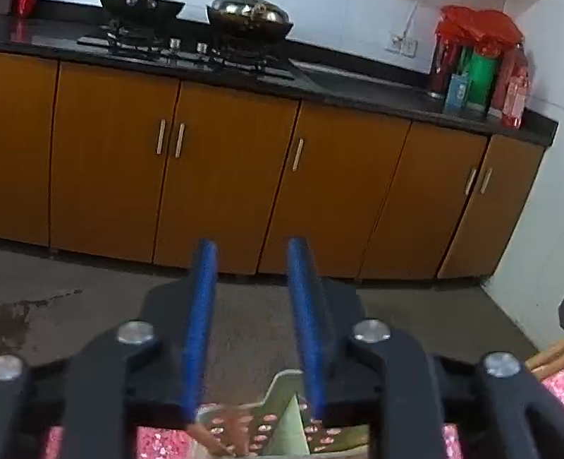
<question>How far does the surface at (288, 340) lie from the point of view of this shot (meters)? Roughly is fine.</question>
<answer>about 1.4 metres</answer>
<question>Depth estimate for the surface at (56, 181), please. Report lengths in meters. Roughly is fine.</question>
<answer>about 1.3 metres</answer>
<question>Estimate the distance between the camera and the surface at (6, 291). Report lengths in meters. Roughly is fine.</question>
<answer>about 1.2 metres</answer>
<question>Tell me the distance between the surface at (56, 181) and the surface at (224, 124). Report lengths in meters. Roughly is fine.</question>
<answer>about 0.6 metres</answer>
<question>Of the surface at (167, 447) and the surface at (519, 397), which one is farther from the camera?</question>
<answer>the surface at (167, 447)</answer>
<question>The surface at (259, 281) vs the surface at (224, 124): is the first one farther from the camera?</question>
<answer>yes</answer>
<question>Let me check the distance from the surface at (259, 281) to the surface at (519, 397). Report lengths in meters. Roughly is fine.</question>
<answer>about 1.6 metres</answer>
